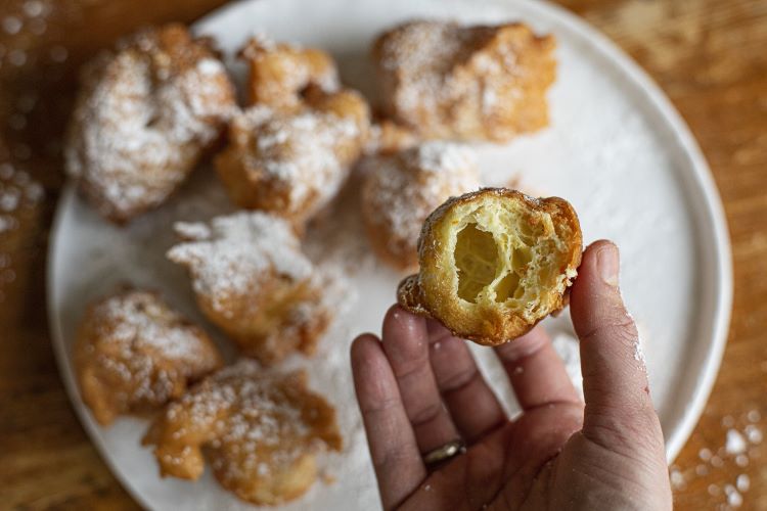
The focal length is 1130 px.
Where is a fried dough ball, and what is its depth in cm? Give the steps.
Pixel: (145, 120)
Edges: (94, 205), (192, 40)
Size in pixels = √((192 - 94)² + (205 - 40)²) = 192 px
Physical size ≈ 7.0 cm
Depth = focal length · physical size / size in pixels = 1130 · 7.0 / 192 = 41.2 cm
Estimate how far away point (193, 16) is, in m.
0.453
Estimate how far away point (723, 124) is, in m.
0.439
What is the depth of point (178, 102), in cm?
40.5
